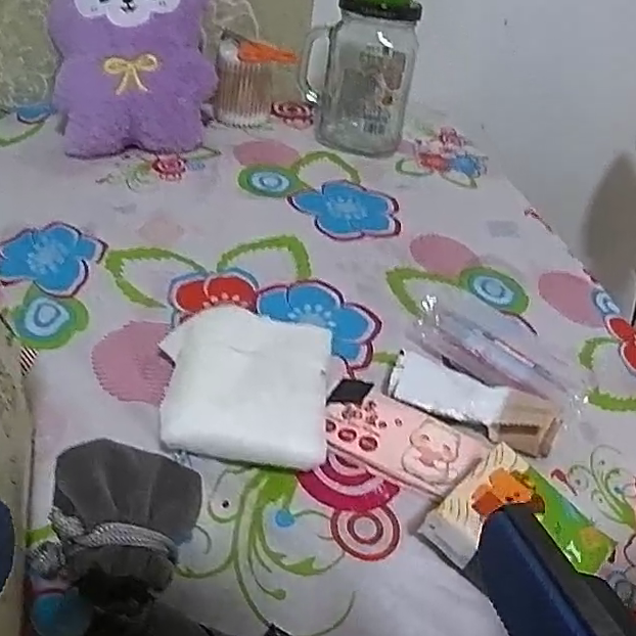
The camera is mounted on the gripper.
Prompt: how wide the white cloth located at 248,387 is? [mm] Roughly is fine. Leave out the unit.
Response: 71

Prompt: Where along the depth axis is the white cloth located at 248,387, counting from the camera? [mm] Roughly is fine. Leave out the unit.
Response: 280

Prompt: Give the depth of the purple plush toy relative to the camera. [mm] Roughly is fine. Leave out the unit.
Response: 477

